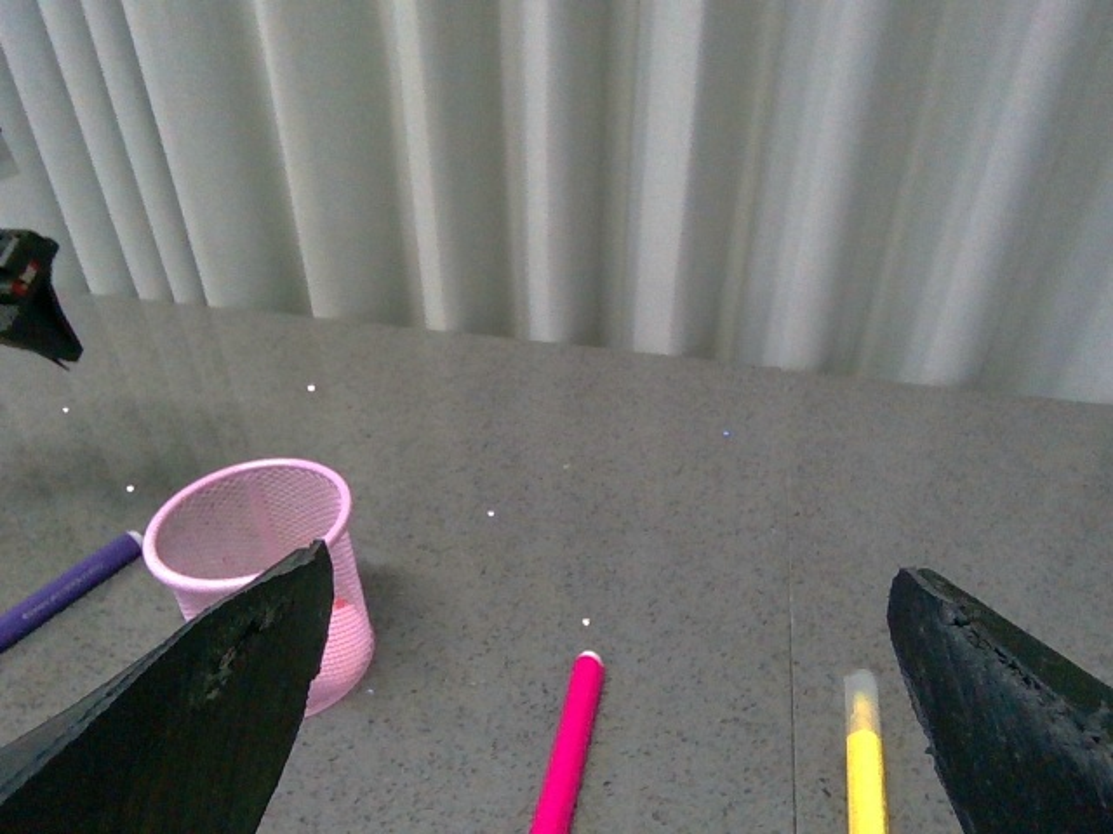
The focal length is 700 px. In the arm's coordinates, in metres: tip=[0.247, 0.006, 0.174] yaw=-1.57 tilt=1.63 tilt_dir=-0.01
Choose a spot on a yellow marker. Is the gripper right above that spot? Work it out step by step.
Yellow marker: pixel (863, 803)
Going straight down, the gripper lands: below the picture
Offset right in the picture ≈ 0.114 m
Offset up in the picture ≈ 0.105 m
Picture right, in the arm's axes = (cos(yaw), sin(yaw)) = (cos(-1.57), sin(-1.57)) = (0.001, -1.000)
Picture up, in the arm's axes = (-sin(yaw), cos(yaw)) = (1.000, 0.001)
Move = offset right * picture right + offset up * picture up = 0.114 * (0.001, -1.000) + 0.105 * (1.000, 0.001) = (0.105, -0.114) m
Goal = tip + move = (0.247, 0.006) + (0.105, -0.114) = (0.352, -0.108) m
Length of the move = sqrt(0.105^2 + (-0.114)^2) = 0.155 m
Lined up (within 0.02 m)? 0.155 >= 0.02, so no
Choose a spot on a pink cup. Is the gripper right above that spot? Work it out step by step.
Pink cup: pixel (237, 520)
Going straight down, the gripper lands: below the picture
Offset right in the picture ≈ -0.172 m
Offset up in the picture ≈ 0.210 m
Picture right, in the arm's axes = (cos(yaw), sin(yaw)) = (cos(-1.57), sin(-1.57)) = (0.001, -1.000)
Picture up, in the arm's axes = (-sin(yaw), cos(yaw)) = (1.000, 0.001)
Move = offset right * picture right + offset up * picture up = -0.172 * (0.001, -1.000) + 0.210 * (1.000, 0.001) = (0.210, 0.172) m
Goal = tip + move = (0.247, 0.006) + (0.210, 0.172) = (0.457, 0.178) m
Length of the move = sqrt(0.210^2 + 0.172^2) = 0.271 m
Lined up (within 0.02 m)? 0.271 >= 0.02, so no
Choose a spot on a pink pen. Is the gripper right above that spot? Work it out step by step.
Pink pen: pixel (578, 699)
Going straight down, the gripper lands: below the picture
Offset right in the picture ≈ -0.003 m
Offset up in the picture ≈ 0.157 m
Picture right, in the arm's axes = (cos(yaw), sin(yaw)) = (cos(-1.57), sin(-1.57)) = (0.001, -1.000)
Picture up, in the arm's axes = (-sin(yaw), cos(yaw)) = (1.000, 0.001)
Move = offset right * picture right + offset up * picture up = -0.003 * (0.001, -1.000) + 0.157 * (1.000, 0.001) = (0.157, 0.003) m
Goal = tip + move = (0.247, 0.006) + (0.157, 0.003) = (0.404, 0.009) m
Length of the move = sqrt(0.157^2 + 0.003^2) = 0.157 m
Lined up (within 0.02 m)? 0.157 >= 0.02, so no
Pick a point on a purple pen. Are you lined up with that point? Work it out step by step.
Purple pen: pixel (91, 572)
Going straight down, the gripper lands: below the picture
Offset right in the picture ≈ -0.290 m
Offset up in the picture ≈ 0.247 m
Picture right, in the arm's axes = (cos(yaw), sin(yaw)) = (cos(-1.57), sin(-1.57)) = (0.001, -1.000)
Picture up, in the arm's axes = (-sin(yaw), cos(yaw)) = (1.000, 0.001)
Move = offset right * picture right + offset up * picture up = -0.290 * (0.001, -1.000) + 0.247 * (1.000, 0.001) = (0.247, 0.290) m
Goal = tip + move = (0.247, 0.006) + (0.247, 0.290) = (0.494, 0.296) m
Length of the move = sqrt(0.247^2 + 0.290^2) = 0.381 m
Lined up (within 0.02 m)? 0.381 >= 0.02, so no
